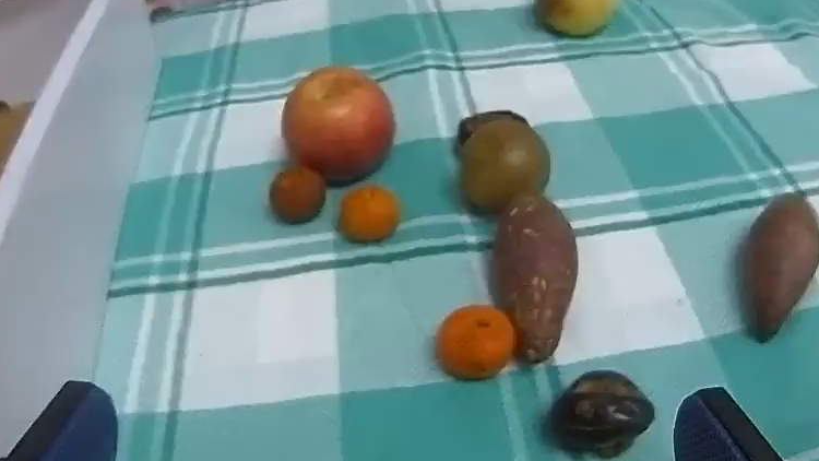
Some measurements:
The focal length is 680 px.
<question>which is smaller irl, the dark wrinkled fruit located at [604, 412] or the red apple</question>
<answer>The dark wrinkled fruit</answer>
<question>Using the white box located at [70, 47] as the baseline, is the dark wrinkled fruit located at [604, 412] farther from the camera or closer to it?</question>
<answer>Closer</answer>
<question>Relative to the white box located at [70, 47], which way is the red apple in the photo: right or left?</question>
<answer>Right</answer>
<question>Moving the white box located at [70, 47] horizontally to reach the brighter small orange located at [476, 339]: right or left?</question>
<answer>Right</answer>
<question>Robot gripper fingers open to 2 centimetres: is the brighter small orange located at [476, 339] narrow enough to fit between them? (Y/N)</question>
<answer>N</answer>
